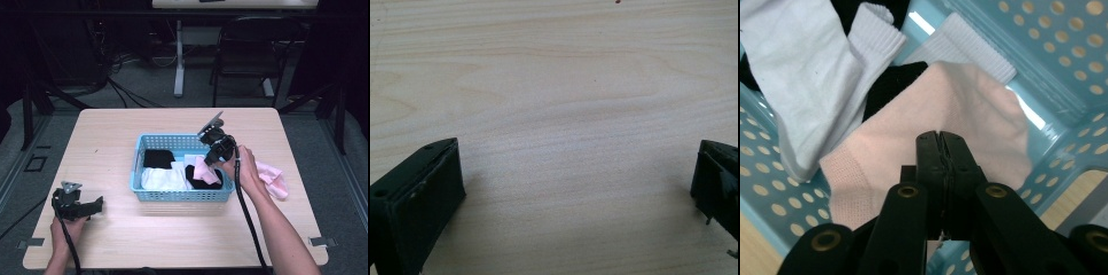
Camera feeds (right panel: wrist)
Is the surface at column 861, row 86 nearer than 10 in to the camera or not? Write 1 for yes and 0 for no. 1
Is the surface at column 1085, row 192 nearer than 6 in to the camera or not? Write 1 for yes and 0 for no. 0
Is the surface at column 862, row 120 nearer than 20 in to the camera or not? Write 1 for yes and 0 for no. 1
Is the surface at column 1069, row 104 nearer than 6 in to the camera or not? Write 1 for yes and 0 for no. 0
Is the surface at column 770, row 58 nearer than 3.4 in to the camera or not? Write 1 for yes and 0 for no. 0
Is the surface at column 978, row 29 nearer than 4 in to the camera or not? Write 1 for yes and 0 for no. 0
